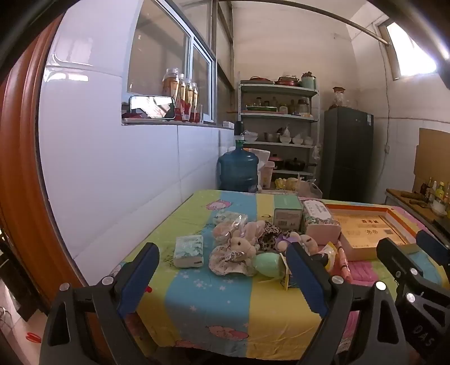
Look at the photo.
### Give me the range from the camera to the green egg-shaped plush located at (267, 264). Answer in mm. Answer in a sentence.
The green egg-shaped plush located at (267, 264) lies at roughly 248 millimetres from the camera.

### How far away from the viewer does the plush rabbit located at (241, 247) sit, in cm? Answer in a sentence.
From the viewpoint of this photo, the plush rabbit located at (241, 247) is 27.3 centimetres away.

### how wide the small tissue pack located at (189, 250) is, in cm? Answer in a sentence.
A gripper closing on the small tissue pack located at (189, 250) needs an opening of about 5.4 centimetres.

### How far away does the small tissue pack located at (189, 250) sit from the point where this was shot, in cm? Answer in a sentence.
From the lens, the small tissue pack located at (189, 250) is about 29.2 centimetres away.

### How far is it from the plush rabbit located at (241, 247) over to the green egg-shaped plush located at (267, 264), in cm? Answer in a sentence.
Going straight from the plush rabbit located at (241, 247) to the green egg-shaped plush located at (267, 264) covers 5.1 centimetres.

